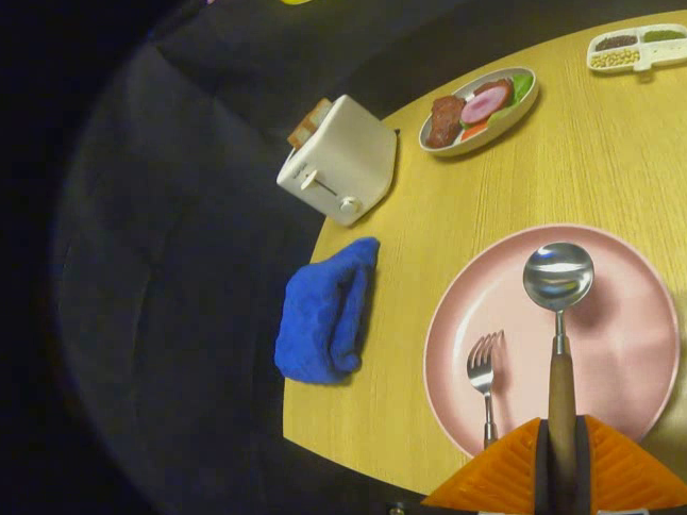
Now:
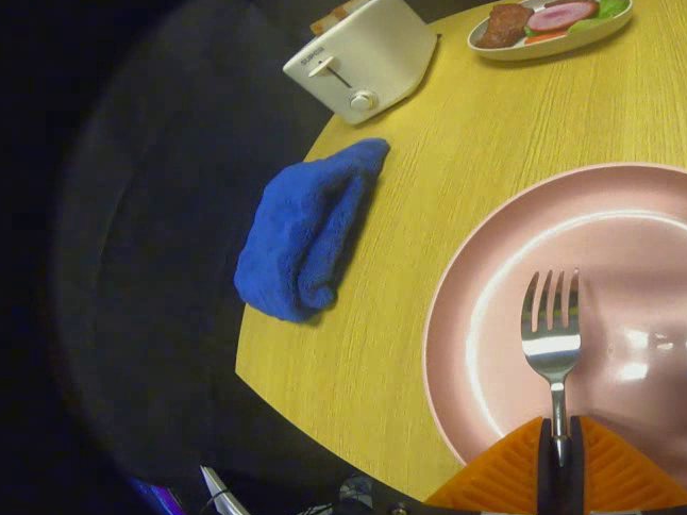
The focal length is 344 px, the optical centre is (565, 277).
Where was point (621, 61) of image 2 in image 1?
[533, 139]
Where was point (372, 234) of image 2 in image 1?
[379, 310]
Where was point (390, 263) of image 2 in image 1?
[396, 328]
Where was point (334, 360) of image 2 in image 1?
[366, 407]
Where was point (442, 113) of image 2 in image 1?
[412, 209]
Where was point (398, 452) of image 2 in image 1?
[422, 464]
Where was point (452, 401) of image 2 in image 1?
[450, 412]
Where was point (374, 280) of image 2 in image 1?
[387, 343]
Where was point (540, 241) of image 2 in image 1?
[489, 294]
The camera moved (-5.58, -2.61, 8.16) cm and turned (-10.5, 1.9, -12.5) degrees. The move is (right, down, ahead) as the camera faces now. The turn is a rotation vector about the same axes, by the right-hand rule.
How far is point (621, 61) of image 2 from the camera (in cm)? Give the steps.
Same point in image 1: (533, 139)
Lens distortion: too large to triangulate
Depth ≈ 25.8 cm
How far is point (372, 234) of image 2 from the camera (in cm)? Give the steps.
Same point in image 1: (379, 310)
Lens distortion: too large to triangulate
Depth ≈ 26.6 cm
